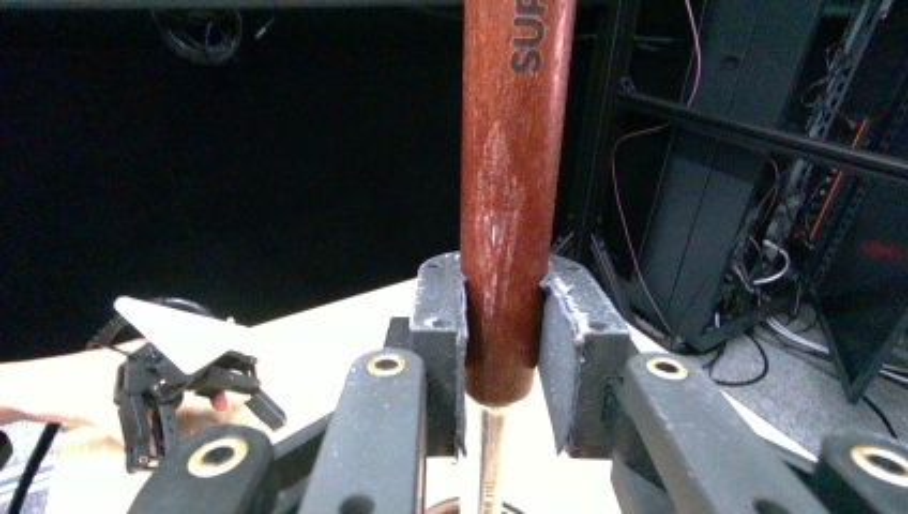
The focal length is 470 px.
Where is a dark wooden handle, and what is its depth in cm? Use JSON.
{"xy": [519, 35], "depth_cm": 7.3}
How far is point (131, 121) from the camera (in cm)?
91.4
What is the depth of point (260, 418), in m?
0.433
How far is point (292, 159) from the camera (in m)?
1.097
